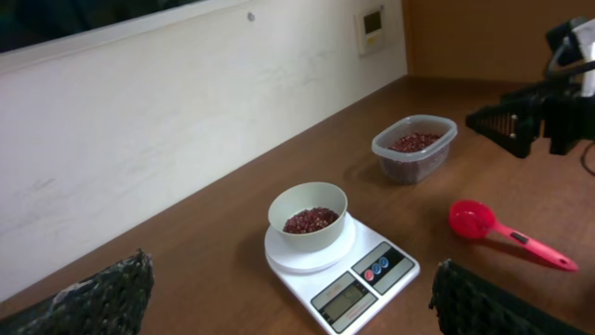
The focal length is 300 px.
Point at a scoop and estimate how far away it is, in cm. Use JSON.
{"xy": [474, 220], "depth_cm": 43.6}
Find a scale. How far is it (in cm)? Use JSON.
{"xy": [346, 278], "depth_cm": 40.7}
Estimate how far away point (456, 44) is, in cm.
95.9
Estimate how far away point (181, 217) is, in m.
0.664
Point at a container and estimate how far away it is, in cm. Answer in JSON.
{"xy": [407, 167], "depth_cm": 54.5}
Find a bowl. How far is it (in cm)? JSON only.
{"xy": [309, 195], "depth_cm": 50.4}
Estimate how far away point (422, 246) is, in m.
0.449
